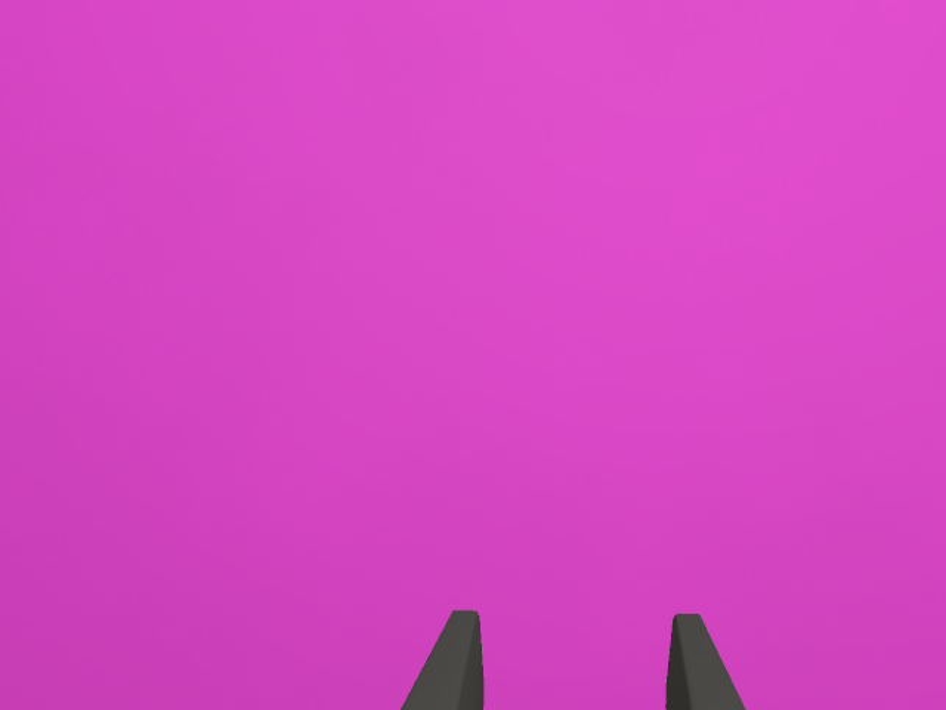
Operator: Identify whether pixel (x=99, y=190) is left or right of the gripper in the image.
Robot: left
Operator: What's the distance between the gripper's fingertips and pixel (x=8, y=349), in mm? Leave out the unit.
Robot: 105
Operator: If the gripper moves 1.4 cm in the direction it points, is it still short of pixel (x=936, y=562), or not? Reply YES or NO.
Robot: YES
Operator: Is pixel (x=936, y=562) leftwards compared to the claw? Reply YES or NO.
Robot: NO
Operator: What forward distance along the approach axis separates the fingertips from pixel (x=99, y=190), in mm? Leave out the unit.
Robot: 49
